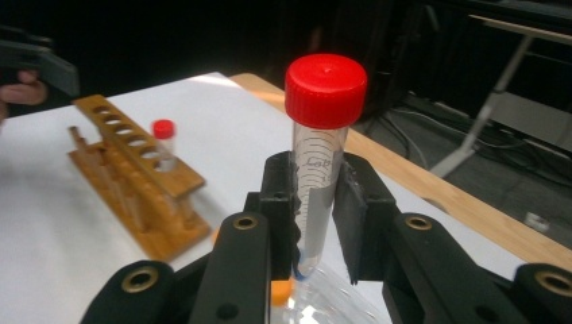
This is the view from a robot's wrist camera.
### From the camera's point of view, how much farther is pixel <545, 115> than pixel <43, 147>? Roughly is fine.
around 89 cm

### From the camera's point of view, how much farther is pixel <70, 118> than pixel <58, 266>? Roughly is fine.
around 21 cm

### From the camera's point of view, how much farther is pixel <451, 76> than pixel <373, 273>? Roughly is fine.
around 188 cm

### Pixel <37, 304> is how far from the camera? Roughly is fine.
around 26 cm

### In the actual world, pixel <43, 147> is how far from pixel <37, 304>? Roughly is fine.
around 27 cm

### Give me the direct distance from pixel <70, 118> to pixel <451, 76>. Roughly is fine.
around 214 cm

